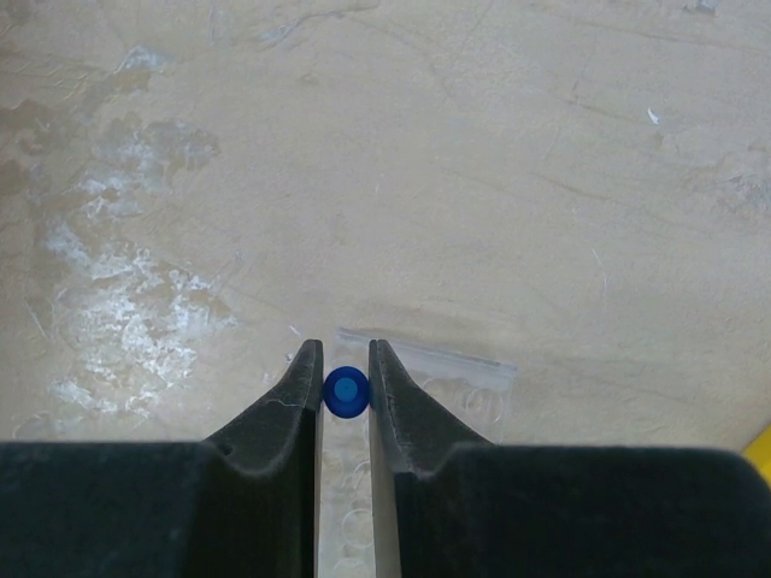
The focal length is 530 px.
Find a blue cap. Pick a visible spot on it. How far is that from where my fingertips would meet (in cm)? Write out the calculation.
Where the fingertips would meet: at (347, 351), depth ≈ 15.0 cm
Blue cap: at (345, 388), depth ≈ 12.9 cm
Ahead = object depth - fingertip depth = 12.9 - 15.0 = -2.1 cm
Right of the fingertips ≈ 0.0 cm
Down from the fingertips ≈ 0.7 cm
Straight-line distance = √(ahead² + right² + down²) = √((-2.1)² + 0.0² + 0.7²) = 2.2 cm
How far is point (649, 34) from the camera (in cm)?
26.6
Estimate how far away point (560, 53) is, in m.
0.27
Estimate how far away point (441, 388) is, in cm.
24.1
